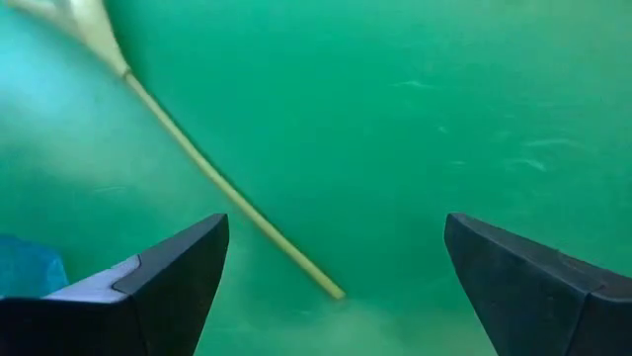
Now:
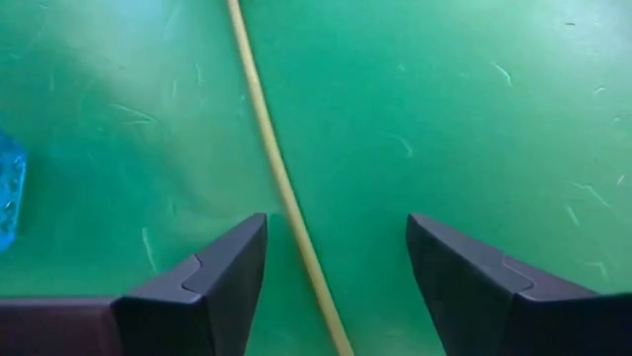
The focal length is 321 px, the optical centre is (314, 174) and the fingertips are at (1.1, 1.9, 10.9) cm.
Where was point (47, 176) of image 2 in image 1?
[77, 258]
